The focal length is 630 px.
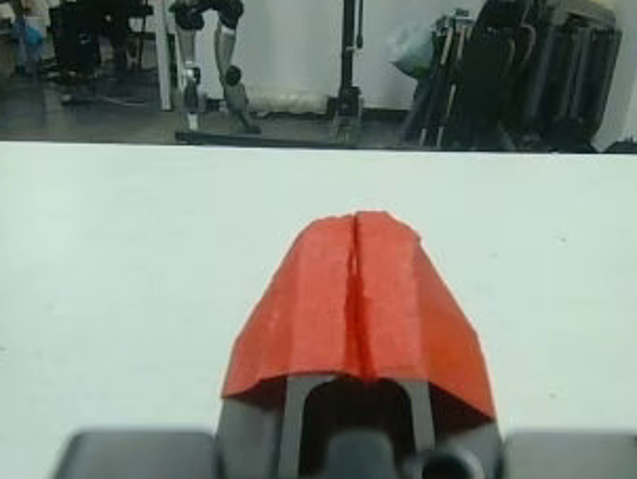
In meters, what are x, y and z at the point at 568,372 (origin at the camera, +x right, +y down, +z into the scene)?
(0.130, 0.069, 0.317)

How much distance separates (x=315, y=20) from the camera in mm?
3475

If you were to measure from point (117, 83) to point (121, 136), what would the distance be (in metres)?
1.209

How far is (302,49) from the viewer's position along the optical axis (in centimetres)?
355.1

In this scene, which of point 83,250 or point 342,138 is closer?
point 83,250

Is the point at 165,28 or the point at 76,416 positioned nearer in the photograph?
the point at 76,416

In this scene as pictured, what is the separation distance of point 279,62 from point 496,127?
164.8 centimetres

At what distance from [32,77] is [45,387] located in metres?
4.686

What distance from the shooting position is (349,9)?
9.893 feet

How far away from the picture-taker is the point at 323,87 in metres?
3.621

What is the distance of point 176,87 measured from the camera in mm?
3843

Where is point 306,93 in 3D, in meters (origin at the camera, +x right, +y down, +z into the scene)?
(-0.062, -0.820, 3.644)

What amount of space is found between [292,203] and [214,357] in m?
0.224

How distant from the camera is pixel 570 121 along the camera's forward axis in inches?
113.73

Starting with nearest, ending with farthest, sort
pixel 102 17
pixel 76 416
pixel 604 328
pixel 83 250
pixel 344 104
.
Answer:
pixel 76 416
pixel 604 328
pixel 83 250
pixel 344 104
pixel 102 17

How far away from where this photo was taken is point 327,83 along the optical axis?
3612 mm

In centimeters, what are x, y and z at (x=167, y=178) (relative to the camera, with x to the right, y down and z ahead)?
(-13.3, -5.3, 57.1)

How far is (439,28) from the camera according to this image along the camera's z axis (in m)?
3.147

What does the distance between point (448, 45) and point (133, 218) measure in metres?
2.787

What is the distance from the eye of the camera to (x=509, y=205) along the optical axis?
53.5cm

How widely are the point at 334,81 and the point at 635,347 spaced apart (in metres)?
3.395

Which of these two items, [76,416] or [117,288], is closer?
[76,416]

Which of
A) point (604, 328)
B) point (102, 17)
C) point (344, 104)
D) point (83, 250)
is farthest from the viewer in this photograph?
point (102, 17)
